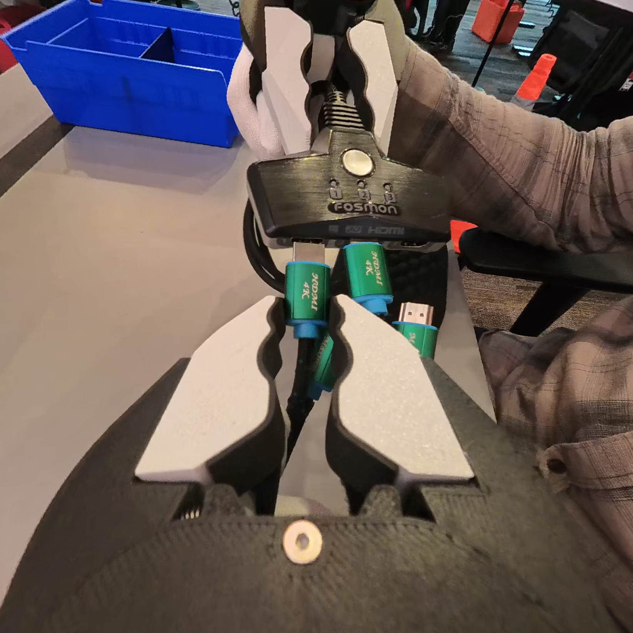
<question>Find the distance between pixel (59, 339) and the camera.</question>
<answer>approx. 27.8cm</answer>
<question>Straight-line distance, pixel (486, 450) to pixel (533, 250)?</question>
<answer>approx. 40.2cm</answer>
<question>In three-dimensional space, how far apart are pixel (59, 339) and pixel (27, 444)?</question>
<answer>approx. 9.4cm</answer>
